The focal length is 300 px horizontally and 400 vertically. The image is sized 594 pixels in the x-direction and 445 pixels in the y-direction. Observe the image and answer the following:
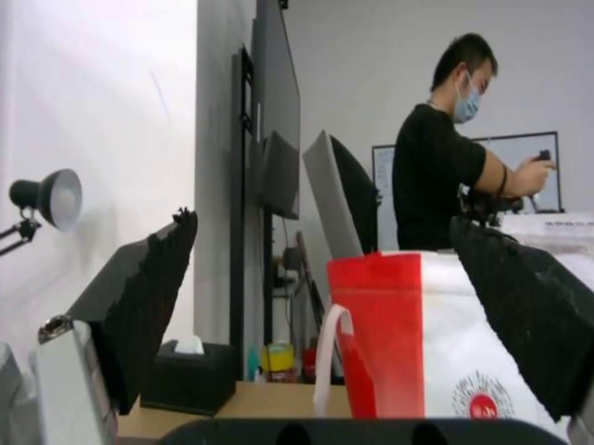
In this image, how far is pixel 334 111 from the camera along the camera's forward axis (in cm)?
349.3

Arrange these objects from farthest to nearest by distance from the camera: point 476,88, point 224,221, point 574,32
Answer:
point 574,32
point 476,88
point 224,221

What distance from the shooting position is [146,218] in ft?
3.095

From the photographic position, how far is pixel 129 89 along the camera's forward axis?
962mm

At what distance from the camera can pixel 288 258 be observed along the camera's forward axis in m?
2.640

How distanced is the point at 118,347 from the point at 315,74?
373.9 centimetres

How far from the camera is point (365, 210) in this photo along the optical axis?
2028 mm

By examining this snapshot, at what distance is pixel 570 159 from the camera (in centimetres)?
295.7

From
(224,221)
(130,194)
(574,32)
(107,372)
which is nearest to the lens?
(107,372)

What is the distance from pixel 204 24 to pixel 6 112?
0.722 m

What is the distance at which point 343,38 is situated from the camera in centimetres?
350.5

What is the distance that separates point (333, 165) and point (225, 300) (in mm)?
880

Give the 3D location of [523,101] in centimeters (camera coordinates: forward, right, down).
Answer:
(306.0, 233.4, -94.9)

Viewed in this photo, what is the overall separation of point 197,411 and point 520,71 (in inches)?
150.01

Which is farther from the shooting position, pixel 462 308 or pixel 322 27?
pixel 322 27

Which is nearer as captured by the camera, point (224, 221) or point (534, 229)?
point (534, 229)

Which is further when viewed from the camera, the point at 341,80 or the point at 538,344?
the point at 341,80

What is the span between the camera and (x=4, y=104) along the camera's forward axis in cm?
102.4

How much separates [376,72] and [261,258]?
2.616m

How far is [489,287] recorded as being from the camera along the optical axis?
100 mm

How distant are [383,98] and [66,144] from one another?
309.3 centimetres

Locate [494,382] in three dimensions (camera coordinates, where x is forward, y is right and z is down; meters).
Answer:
(0.240, 0.159, 0.097)

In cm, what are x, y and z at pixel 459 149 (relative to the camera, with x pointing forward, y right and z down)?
(114.7, 62.2, -21.6)
